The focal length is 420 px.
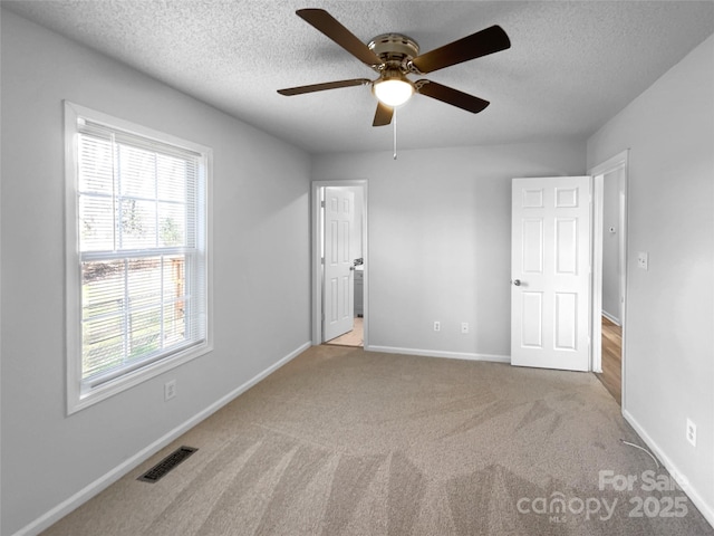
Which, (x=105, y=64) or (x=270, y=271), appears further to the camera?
(x=270, y=271)

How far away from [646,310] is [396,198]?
9.08ft

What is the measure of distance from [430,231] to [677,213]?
8.52ft

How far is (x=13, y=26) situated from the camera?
1.84m

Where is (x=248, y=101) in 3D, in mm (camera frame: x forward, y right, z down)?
(3064, -797, -1223)

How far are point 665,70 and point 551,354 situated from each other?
275 cm

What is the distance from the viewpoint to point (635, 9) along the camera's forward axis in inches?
72.5

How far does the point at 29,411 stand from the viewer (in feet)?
6.32

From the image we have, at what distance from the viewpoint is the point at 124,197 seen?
2420 mm

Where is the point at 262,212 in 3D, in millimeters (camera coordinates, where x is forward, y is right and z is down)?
(3957, -892, -523)

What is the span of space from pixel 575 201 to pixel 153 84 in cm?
381

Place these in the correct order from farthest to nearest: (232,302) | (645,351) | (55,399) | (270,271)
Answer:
(270,271)
(232,302)
(645,351)
(55,399)

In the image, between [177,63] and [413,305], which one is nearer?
[177,63]

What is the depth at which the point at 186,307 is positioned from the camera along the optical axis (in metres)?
3.04

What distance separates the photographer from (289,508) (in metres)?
2.12

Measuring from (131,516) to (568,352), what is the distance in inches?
155

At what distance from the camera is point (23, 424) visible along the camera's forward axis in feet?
6.24

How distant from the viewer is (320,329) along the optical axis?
525 centimetres

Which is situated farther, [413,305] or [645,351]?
[413,305]

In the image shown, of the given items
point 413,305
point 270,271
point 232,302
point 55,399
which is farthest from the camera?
point 413,305

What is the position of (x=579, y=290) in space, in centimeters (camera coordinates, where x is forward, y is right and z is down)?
(418, 223, 23)

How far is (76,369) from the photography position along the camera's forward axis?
2148mm

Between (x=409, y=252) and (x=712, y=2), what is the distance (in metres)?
3.35
